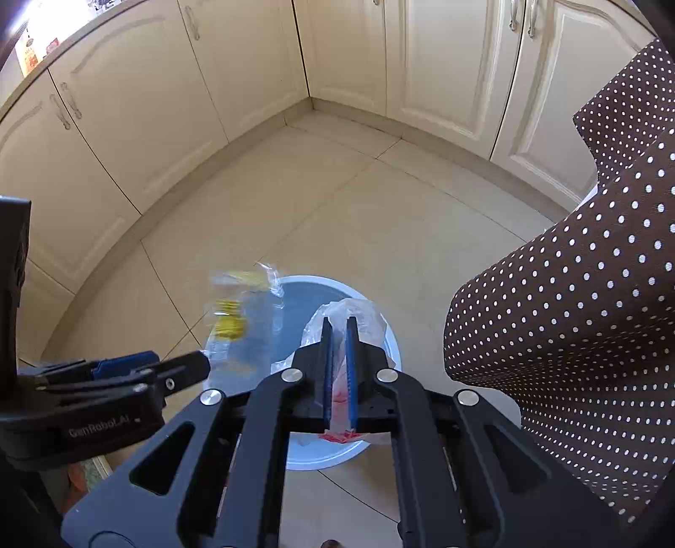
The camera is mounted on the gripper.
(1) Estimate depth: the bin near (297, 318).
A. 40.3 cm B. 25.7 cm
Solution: A.
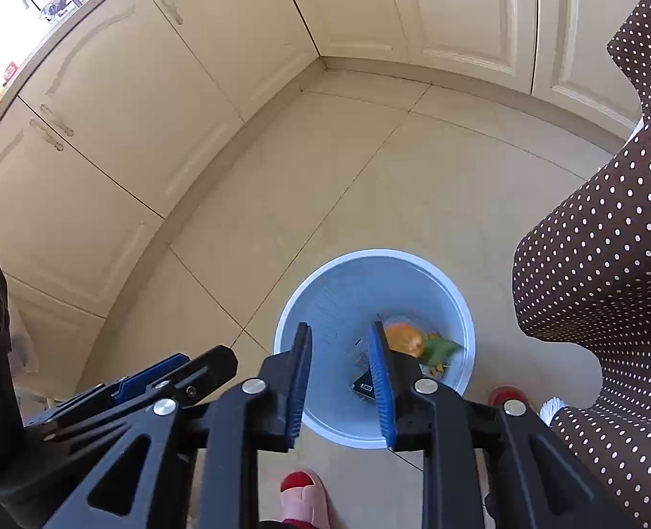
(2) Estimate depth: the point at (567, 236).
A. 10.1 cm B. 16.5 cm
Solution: B.
